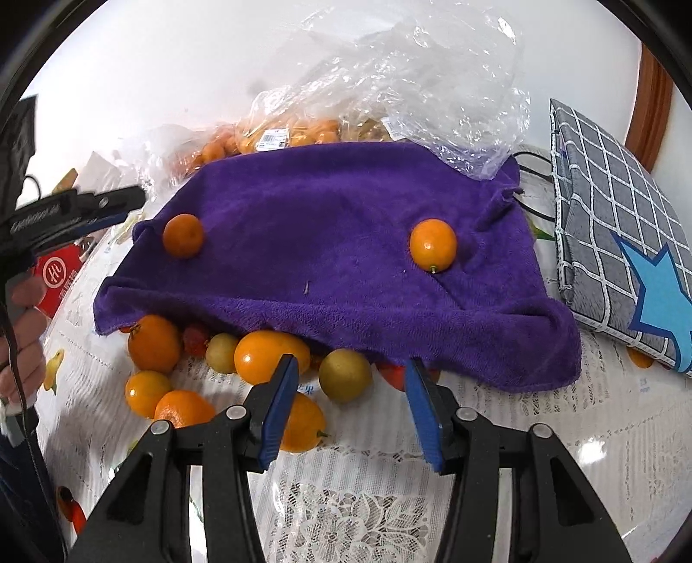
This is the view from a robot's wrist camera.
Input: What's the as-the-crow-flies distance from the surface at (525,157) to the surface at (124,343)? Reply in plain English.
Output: Roughly 0.495 m.
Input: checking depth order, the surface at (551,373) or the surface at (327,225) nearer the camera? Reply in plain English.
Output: It's the surface at (551,373).
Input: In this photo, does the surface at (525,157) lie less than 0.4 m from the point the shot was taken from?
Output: Yes
